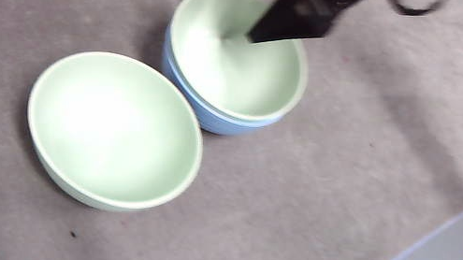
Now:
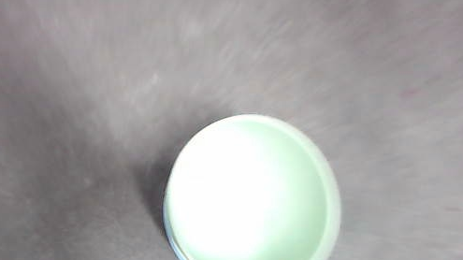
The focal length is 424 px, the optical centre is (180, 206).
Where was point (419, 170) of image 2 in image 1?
[354, 112]
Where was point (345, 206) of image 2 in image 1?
[299, 117]
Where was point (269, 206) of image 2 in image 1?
[245, 87]
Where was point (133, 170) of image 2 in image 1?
[128, 27]
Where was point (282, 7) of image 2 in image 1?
out of view
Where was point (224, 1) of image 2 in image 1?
out of view
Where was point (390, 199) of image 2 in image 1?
[332, 125]
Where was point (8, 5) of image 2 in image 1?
out of view
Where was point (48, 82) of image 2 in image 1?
out of view
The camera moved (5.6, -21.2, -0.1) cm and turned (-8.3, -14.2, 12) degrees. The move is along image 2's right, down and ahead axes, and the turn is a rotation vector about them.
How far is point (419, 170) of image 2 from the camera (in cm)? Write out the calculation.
Match in image 1: (354, 112)
Lens distortion: small
Without the rotation = (354, 112) rotated by (8.3, 14.2, -12) degrees = (471, -29)
Shift in y = -29 - 170 = -199 px
Pixels from centre = -29 - 206 = -235 px
Depth = (focal length × move down - pixels from centre × move ahead) / shift = (424 × (-21.2) - (-235) × (-0.1)) / (-199) = (-8988.8 - 23.5) / (-199) = -9012.3 / (-199) = 45.3 cm
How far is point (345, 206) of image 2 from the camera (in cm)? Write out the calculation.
Match in image 1: (299, 117)
Lens distortion: small
Without the rotation = (299, 117) rotated by (8.3, 14.2, -12) degrees = (400, -2)
Shift in y = -2 - 206 = -208 px
Pixels from centre = -2 - 206 = -208 px
Depth = (focal length × move down - pixels from centre × move ahead) / shift = (424 × (-21.2) - (-208) × (-0.1)) / (-208) = (-8988.8 - 20.8) / (-208) = -9009.6 / (-208) = 43.3 cm
